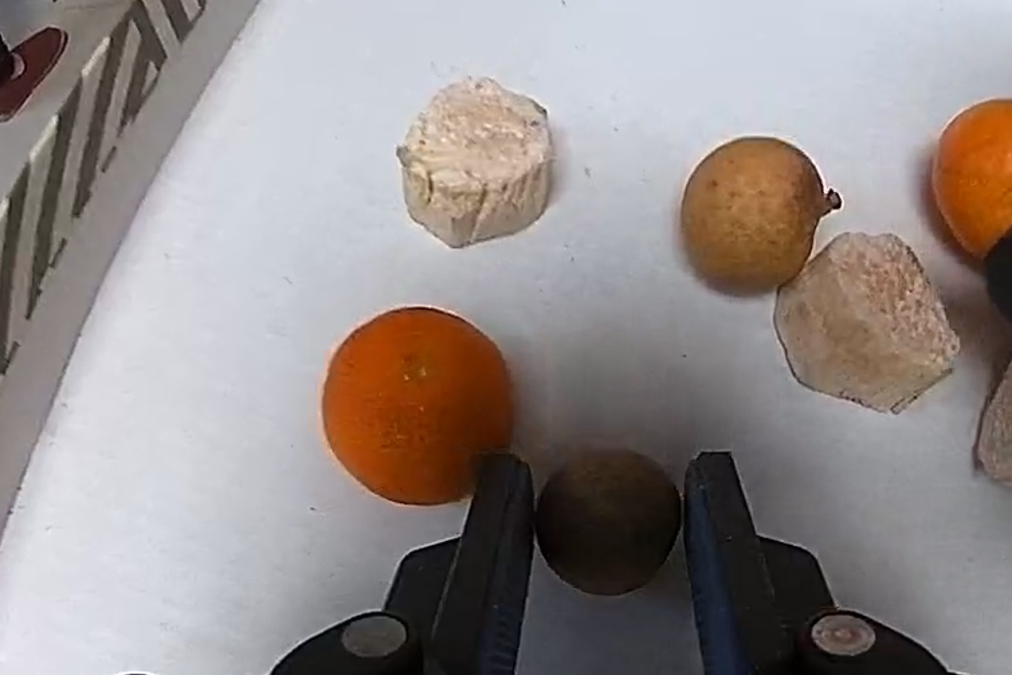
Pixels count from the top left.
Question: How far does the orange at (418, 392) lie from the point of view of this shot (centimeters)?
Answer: 11.6 cm

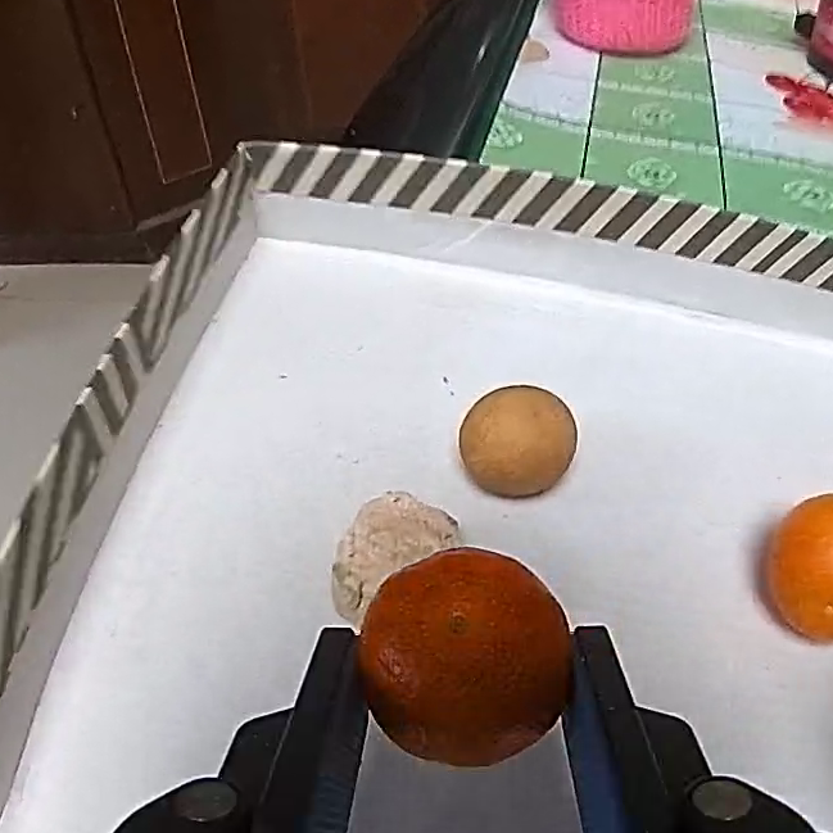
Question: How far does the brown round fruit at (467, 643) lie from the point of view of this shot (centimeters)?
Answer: 10.4 cm

